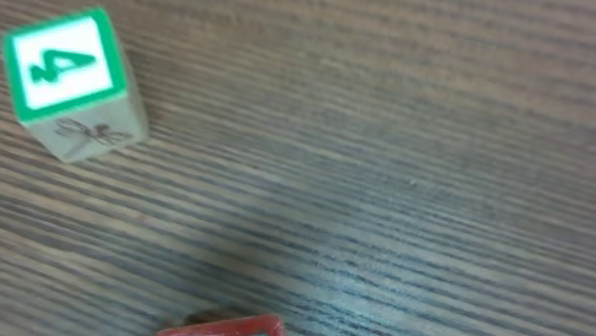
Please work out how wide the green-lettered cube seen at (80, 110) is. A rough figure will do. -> 3 cm
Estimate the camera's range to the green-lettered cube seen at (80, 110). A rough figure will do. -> 12 cm
